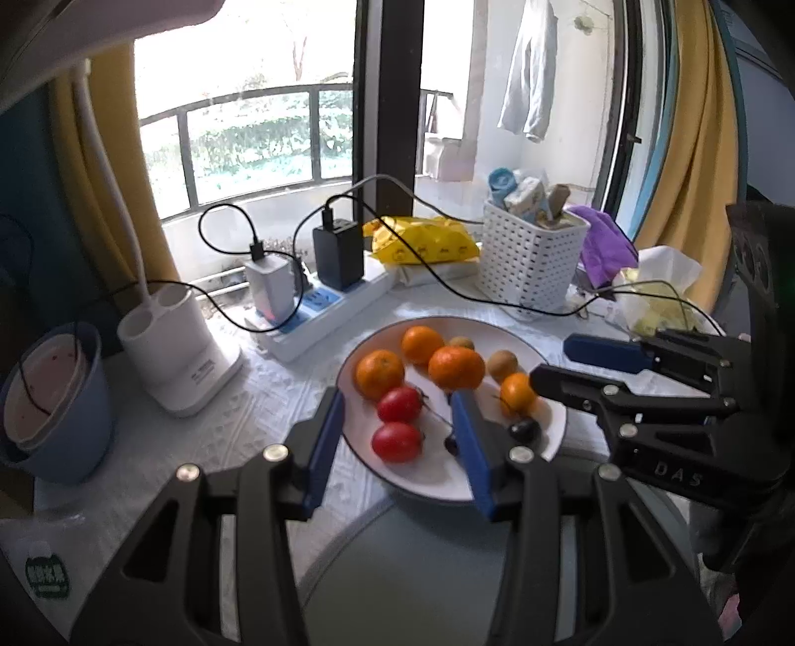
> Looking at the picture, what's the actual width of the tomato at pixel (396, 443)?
Approximately 33 mm.
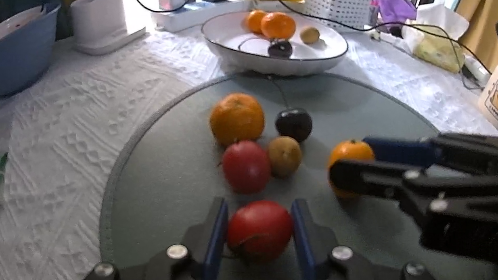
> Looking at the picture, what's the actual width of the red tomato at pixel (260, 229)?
Approximately 28 mm.
